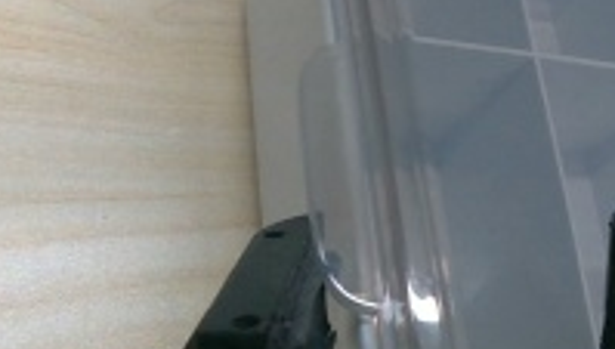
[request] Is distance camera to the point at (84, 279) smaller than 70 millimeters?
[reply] No
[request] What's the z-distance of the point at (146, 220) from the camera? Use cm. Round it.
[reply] 18 centimeters
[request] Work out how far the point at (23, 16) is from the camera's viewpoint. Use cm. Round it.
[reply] 19 centimeters
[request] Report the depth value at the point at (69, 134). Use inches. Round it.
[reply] 7 inches
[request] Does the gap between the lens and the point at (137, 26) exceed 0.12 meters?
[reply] Yes
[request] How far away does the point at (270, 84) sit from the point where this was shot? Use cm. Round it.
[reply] 17 centimeters
